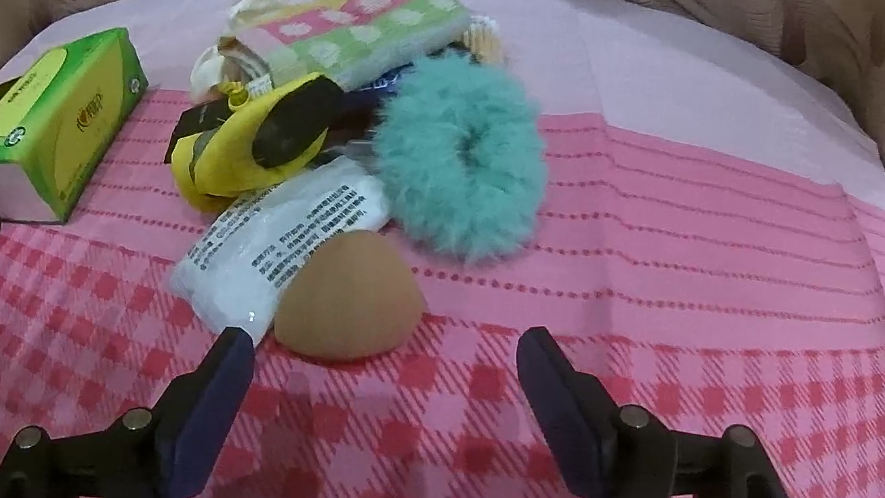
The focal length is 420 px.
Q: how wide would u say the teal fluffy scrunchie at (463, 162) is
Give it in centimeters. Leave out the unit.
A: 7.4
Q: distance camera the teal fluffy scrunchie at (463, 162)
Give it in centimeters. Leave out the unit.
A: 16.1
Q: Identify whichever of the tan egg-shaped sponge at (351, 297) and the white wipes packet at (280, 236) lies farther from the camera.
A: white wipes packet
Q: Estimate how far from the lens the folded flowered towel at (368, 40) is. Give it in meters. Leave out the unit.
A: 0.178
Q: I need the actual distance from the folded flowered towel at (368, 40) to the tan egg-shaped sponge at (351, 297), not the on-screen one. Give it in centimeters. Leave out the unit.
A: 11.6
